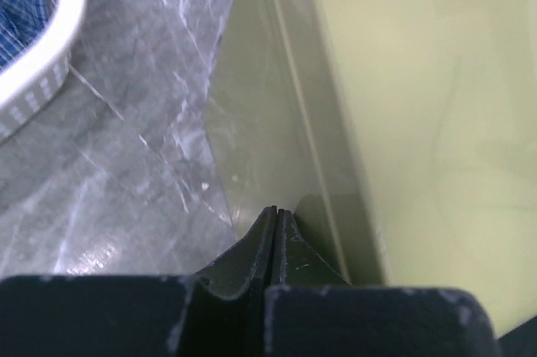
Tapping the white basket at 35,74 on its right edge sends it which way, away from the centre or toward the centre of the image? -> away from the centre
If this photo were flipped horizontally, which side would the cloth at 23,2 be on, left or right? -> right
